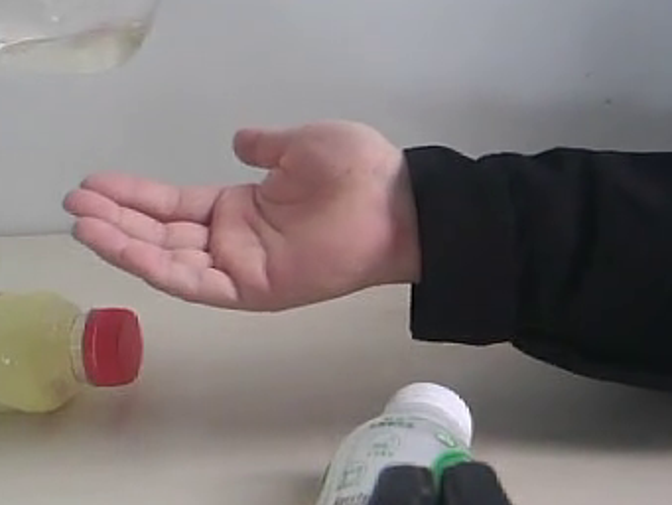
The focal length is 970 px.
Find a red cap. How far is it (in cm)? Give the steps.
Pixel: (115, 334)
Opposite edges: (113, 310), (113, 385)
Apparent size = 385 − 310 = 75 px
Real size ≈ 3.8 cm
Distance = focal length × real size / apparent size = 970 × 3.8 / 75 = 49.1 cm
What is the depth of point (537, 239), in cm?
39.3
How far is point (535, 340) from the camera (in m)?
0.413
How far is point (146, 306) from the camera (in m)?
0.616
